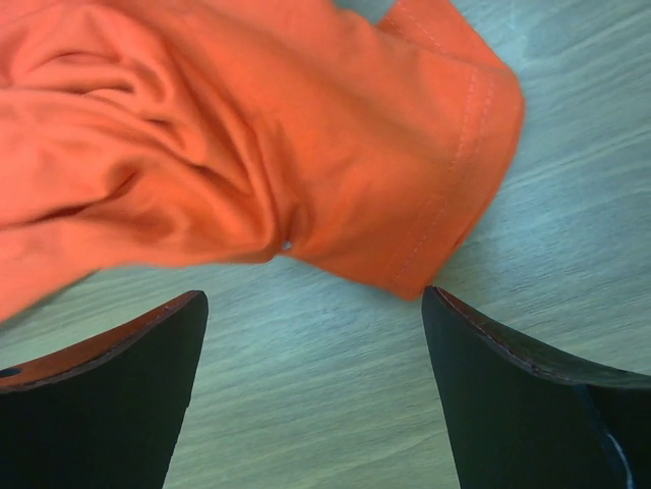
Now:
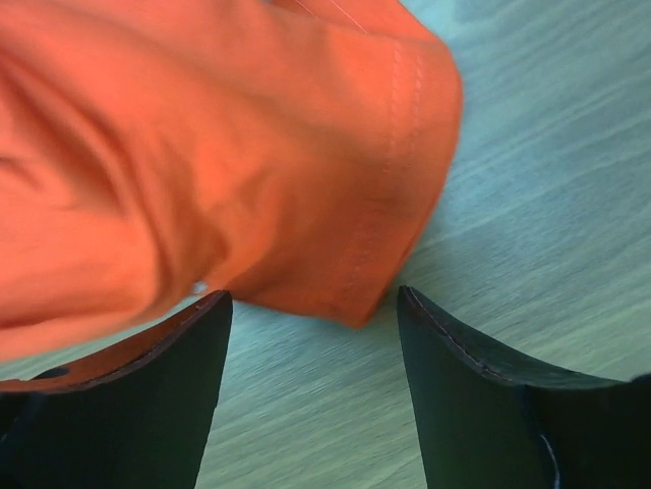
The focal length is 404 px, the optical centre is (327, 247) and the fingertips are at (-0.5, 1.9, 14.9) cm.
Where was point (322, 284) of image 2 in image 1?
[384, 259]
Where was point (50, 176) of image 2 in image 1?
[192, 138]
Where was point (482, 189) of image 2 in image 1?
[531, 198]
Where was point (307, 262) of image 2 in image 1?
[374, 239]
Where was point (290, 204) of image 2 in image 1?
[366, 188]
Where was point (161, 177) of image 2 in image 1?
[272, 152]
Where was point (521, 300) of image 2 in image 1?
[555, 300]
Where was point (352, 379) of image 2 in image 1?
[395, 349]
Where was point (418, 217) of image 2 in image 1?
[472, 213]
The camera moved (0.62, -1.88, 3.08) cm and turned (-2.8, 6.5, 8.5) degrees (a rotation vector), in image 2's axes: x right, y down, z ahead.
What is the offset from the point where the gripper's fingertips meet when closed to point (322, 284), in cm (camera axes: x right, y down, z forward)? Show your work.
Same point in image 1: (384, 259)
Lens distortion: small
Corrected for the turn = (384, 259) rotated by (2.8, -6.5, -8.5) degrees = (338, 234)
Shift in y = 234 - 284 = -50 px
Pixels from centre = 234 - 247 = -13 px
Depth = (focal length * move down - pixels from centre * move ahead) / shift = (404 * (-1.88) - (-13) * 3.08) / (-50) = (-759.52 - (-40.04)) / (-50) = -719.48 / (-50) = 14.4 cm
Right of the camera = (x - centre x) * depth / focal length = (322 - 327) * 14.4 / 404 = -0.2 cm
Down from the camera = (y - centre y) * depth / focal length = (284 - 247) * 14.4 / 404 = 1.3 cm
Offset = (right, down, depth) - fingertips = (-0.2, 1.3, 14.4) - (-0.5, 1.9, 14.9) = (0.3, -0.6, -0.5) cm
Between the fingers? yes
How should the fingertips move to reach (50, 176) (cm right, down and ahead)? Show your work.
Same point in image 1: (192, 138)
Lens distortion: small
Corrected for the turn = (192, 138) rotated by (2.8, -6.5, -8.5) degrees = (119, 137)
Shift in x = 119 - 50 = 69 px
Pixels from centre = 119 - 327 = -208 px
Depth = (focal length * move right - pixels from centre * move ahead) / shift = (404 * 0.62 - (-208) * 3.08) / 69 = (250.48 - (-640.64)) / 69 = 891.12 / 69 = 12.9 cm
Right of the camera ≈ -9.0 cm
Down from the camera ≈ -2.3 cm
Offset = (right, down, depth) - fingertips = (-9.0, -2.3, 12.9) - (-0.5, 1.9, 14.9) = (-8.5, -4.2, -2.0) cm
Between the fingers? no
